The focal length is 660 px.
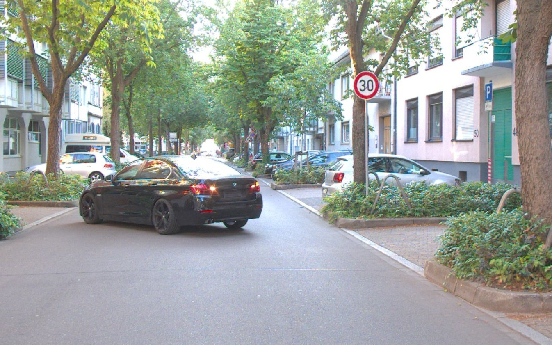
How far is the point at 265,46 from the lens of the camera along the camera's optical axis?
3850cm

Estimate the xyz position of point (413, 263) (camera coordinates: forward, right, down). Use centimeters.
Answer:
(943, 196, 123)

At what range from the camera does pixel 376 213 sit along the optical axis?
1420cm

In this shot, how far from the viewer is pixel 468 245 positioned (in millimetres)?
7557

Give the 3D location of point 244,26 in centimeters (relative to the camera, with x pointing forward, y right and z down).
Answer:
(3828, -181, -808)

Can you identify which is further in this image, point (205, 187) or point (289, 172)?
point (289, 172)

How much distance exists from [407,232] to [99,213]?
6.59 meters

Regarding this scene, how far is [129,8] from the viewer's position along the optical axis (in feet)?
62.1

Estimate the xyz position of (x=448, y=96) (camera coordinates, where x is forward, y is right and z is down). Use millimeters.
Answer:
(26141, 6869, -2889)

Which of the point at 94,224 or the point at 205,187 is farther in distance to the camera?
the point at 94,224

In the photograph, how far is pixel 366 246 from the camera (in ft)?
36.6

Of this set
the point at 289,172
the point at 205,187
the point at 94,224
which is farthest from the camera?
the point at 289,172

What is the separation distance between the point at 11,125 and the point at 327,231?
2780cm

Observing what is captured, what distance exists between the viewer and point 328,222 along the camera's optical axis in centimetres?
1503

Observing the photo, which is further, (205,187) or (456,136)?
(456,136)

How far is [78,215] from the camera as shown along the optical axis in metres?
17.0

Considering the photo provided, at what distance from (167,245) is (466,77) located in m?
16.4

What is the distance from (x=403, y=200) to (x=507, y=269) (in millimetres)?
7846

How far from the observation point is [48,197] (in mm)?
19288

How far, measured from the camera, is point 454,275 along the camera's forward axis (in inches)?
296

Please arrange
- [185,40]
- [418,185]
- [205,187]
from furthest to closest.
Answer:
[185,40]
[418,185]
[205,187]

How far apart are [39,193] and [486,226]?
48.9ft

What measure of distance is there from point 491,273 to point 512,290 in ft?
1.95
